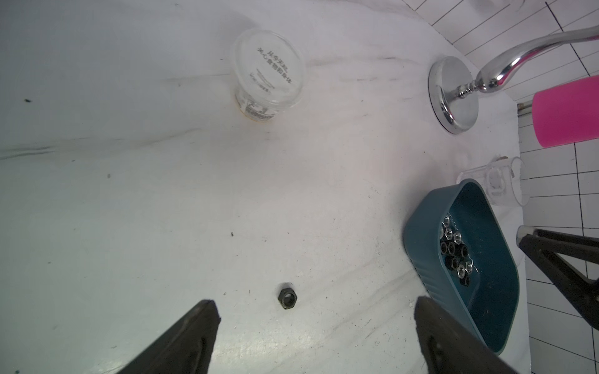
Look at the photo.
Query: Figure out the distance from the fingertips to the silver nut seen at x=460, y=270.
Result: My estimate: 39.5 cm.
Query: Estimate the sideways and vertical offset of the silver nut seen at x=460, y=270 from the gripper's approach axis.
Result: It's 26.7 cm right and 20.3 cm down in the gripper's frame.
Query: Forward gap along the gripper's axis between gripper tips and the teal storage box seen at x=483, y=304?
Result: Still 18.4 cm.
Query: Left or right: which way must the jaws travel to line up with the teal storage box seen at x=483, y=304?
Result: My answer: right.
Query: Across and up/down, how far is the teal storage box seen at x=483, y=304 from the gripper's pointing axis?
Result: Shift 31.0 cm right and 25.5 cm down.
